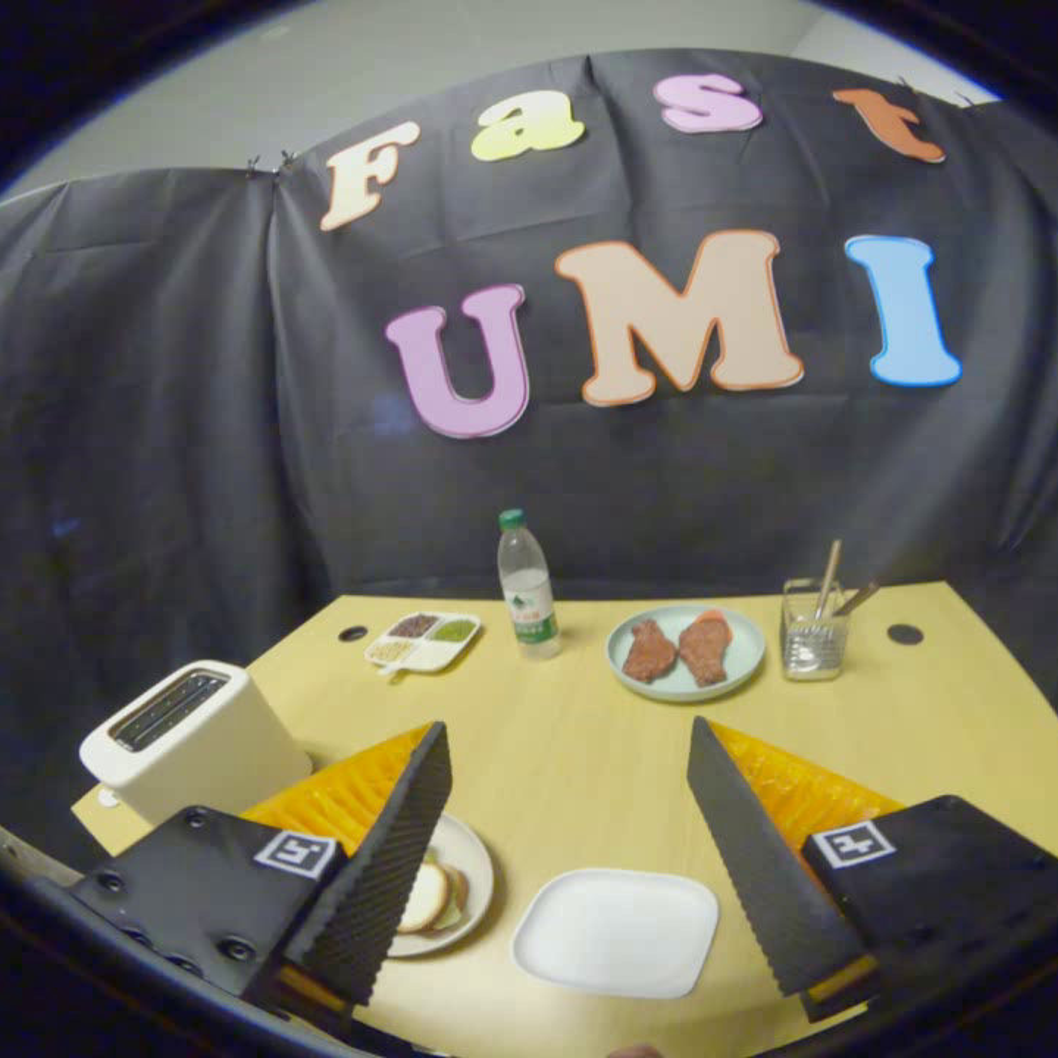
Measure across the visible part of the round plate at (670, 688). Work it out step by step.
Physical span ≈ 20.1 cm
Opposite edges: (607, 652), (763, 652)
Span in pixels = 763 - 607 = 156 px
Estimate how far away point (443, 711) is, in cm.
54.3
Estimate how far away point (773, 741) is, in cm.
43.2
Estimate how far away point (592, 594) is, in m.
0.871
